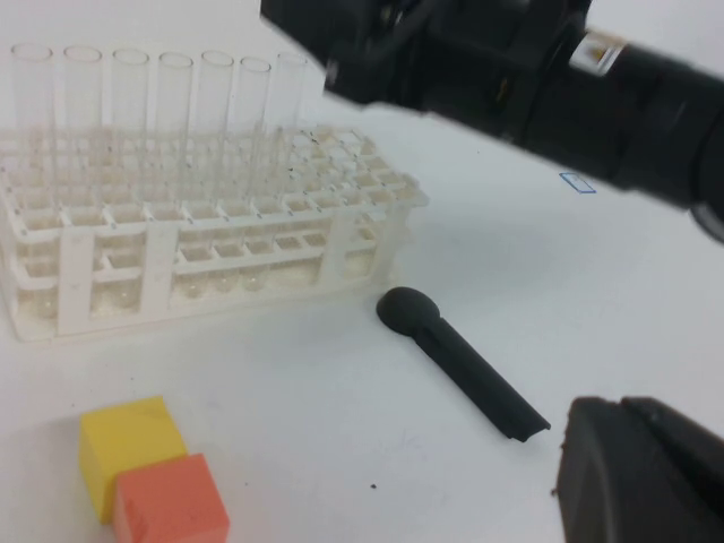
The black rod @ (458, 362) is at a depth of 17 inches.
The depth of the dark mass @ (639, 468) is 3 inches.
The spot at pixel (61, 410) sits 13 inches from the camera.
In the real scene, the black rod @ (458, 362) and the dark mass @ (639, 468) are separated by 13 inches, point to point.
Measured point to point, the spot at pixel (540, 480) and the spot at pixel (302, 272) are 8 inches apart.
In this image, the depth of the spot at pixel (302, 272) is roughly 18 inches.
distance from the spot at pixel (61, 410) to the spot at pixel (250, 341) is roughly 4 inches
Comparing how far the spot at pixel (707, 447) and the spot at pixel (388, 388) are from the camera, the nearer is the spot at pixel (707, 447).
